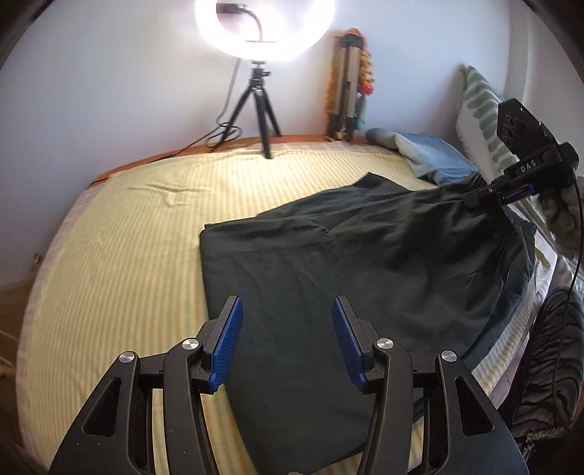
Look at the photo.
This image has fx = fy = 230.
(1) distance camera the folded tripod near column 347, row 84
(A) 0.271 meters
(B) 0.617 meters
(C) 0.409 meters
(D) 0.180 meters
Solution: C
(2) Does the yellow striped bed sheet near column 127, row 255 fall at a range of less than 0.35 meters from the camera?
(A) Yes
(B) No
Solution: A
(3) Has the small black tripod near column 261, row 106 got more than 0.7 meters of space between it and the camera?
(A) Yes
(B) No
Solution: B
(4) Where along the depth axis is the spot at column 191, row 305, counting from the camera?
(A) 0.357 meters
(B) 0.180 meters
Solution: B
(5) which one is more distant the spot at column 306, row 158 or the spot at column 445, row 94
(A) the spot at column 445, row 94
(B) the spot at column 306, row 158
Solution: A
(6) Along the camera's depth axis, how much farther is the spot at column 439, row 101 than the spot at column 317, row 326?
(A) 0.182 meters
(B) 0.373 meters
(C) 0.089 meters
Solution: B
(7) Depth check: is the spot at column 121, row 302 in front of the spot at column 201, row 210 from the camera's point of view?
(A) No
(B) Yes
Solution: B
